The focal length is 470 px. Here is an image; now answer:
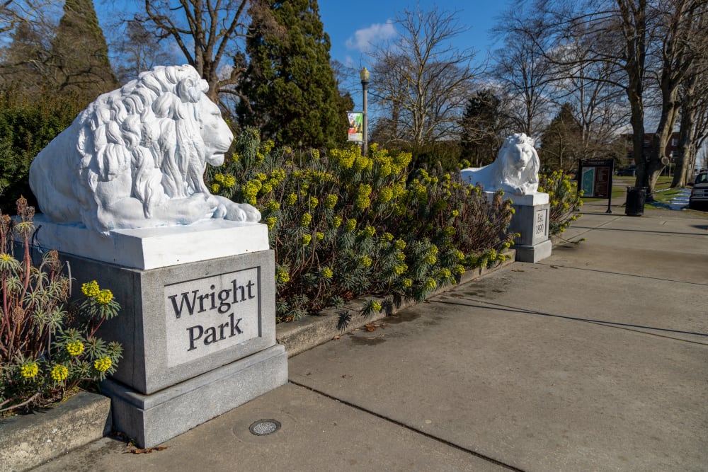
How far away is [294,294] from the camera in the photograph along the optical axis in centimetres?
427

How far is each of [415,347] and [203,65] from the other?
65.5ft

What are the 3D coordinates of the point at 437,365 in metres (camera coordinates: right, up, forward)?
(0.64, -1.00, 3.61)

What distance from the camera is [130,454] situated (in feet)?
8.13

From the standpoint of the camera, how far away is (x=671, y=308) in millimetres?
5180

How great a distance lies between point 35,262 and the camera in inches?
132

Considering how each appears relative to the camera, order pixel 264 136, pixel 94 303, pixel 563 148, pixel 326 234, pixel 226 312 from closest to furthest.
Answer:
1. pixel 94 303
2. pixel 226 312
3. pixel 326 234
4. pixel 264 136
5. pixel 563 148

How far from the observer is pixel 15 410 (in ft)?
7.94

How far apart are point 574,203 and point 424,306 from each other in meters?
7.26

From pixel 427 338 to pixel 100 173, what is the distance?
2890mm

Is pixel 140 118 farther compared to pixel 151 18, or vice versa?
pixel 151 18

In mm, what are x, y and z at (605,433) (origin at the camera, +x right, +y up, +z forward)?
(1447, -1136, 2689)

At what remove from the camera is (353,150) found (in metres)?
5.27

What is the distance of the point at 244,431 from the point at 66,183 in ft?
6.34

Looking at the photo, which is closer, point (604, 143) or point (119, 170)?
point (119, 170)

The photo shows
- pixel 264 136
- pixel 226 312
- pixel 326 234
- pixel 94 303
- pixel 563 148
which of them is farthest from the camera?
pixel 563 148

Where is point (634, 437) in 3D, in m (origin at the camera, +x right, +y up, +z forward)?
(1.59, -1.14, 2.65)

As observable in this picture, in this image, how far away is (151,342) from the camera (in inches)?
101

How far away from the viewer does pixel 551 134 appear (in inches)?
1447

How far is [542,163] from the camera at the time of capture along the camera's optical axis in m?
35.8

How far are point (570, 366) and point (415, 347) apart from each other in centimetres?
120

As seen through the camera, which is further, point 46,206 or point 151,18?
point 151,18

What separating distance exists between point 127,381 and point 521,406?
7.84 ft
